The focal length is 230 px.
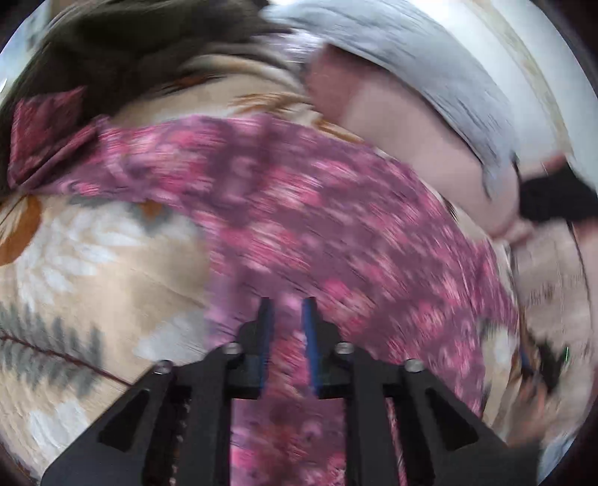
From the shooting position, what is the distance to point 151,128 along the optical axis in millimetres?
156

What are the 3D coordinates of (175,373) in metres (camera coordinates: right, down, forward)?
(-0.041, 0.046, 0.066)

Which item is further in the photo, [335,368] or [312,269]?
[312,269]

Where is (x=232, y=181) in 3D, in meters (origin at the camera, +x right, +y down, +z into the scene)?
(-0.047, -0.053, 0.184)

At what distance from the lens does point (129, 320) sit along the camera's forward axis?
12.0cm

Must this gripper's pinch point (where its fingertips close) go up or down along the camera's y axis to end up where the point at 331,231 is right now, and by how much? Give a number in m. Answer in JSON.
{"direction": "up", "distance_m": 0.049}

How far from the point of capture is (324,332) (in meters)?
0.091

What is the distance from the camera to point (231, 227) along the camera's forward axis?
0.175m

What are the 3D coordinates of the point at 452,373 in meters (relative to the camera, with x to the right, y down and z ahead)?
(0.213, 0.167, 0.207)

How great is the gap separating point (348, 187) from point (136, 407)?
11.30 inches

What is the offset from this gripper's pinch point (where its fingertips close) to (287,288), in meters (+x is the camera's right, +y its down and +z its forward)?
(-0.001, 0.000, 0.050)

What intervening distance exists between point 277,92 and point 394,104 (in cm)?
22.6

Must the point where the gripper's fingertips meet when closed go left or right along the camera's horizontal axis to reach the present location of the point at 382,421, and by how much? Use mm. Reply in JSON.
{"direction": "right", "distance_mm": 25}

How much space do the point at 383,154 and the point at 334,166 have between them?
0.207 meters

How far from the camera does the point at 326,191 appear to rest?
0.253m

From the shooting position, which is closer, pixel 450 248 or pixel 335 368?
pixel 335 368

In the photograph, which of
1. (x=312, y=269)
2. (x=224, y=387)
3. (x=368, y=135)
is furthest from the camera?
(x=368, y=135)

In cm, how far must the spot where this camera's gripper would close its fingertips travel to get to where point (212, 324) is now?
6.0

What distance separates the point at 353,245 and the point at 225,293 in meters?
0.142

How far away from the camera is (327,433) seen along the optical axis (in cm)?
14.0

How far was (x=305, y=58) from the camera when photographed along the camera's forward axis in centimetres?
35.0

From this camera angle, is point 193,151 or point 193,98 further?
point 193,98

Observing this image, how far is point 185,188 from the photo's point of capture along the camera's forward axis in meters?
0.163

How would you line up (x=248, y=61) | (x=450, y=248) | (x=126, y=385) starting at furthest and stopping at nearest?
(x=450, y=248) > (x=248, y=61) > (x=126, y=385)

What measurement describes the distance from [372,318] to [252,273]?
0.125 metres

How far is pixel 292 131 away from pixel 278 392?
28.5cm

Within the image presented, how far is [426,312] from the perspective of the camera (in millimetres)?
241
